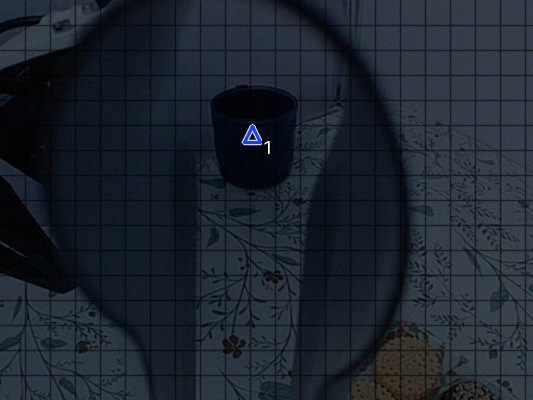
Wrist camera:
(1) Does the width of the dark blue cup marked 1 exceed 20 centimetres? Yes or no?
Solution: no
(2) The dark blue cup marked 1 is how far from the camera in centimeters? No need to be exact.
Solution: 39
